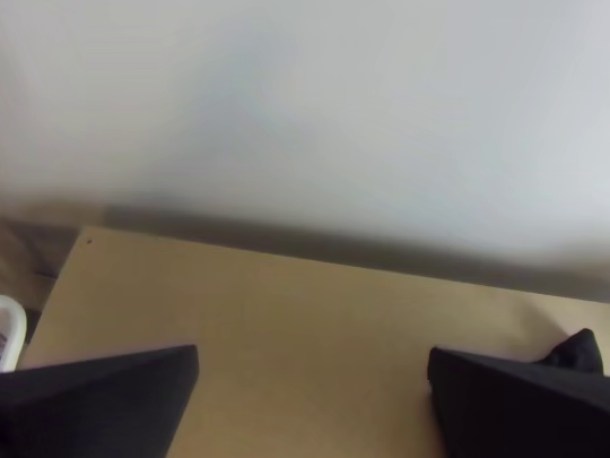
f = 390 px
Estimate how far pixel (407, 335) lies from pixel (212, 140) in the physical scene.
Around 14.9 in

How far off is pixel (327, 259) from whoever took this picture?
Around 28.1 in

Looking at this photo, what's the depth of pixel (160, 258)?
Around 19.9 in

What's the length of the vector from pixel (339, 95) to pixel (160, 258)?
Around 12.6 in

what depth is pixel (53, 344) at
Around 15.6 in

